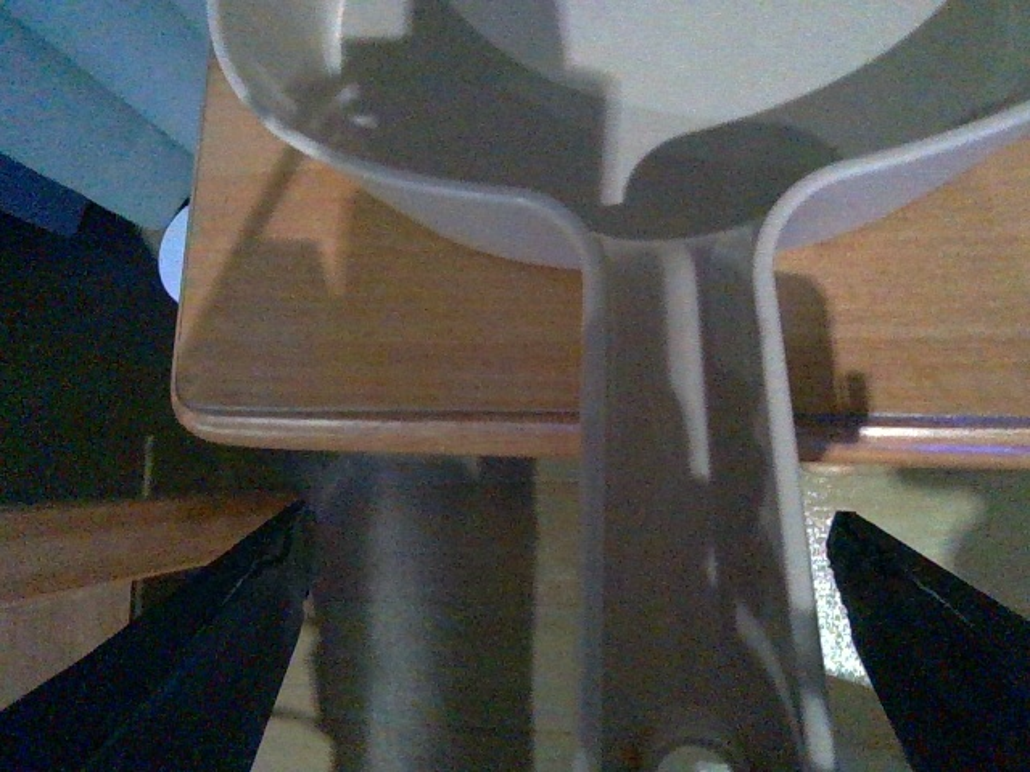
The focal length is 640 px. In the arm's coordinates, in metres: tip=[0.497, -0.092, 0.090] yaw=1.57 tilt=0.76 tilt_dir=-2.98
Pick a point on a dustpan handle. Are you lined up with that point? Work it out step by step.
Dustpan handle: pixel (692, 533)
Where the gripper would land if lowered straight down: (570, 530)
Error right in the picture ≈ 0.018 m
Error up in the picture ≈ 0.000 m
Picture right, in the arm's axes = (cos(yaw), sin(yaw)) = (cos(1.57), sin(1.57)) = (0.001, 1.000)
Picture up, in the arm's axes = (-sin(yaw), cos(yaw)) = (-1.000, 0.001)
Move = error right × picture right + error up × picture up = 0.018 × (0.001, 1.000) + 0.000 × (-1.000, 0.001) = (0.000, 0.018) m
Goal = tip + move = (0.497, -0.092) + (0.000, 0.018) = (0.497, -0.074) m
Distance to move = √(0.000² + 0.018²) = 0.018 m
Lined up (within 0.02 m)? 0.018 < 0.02, so yes
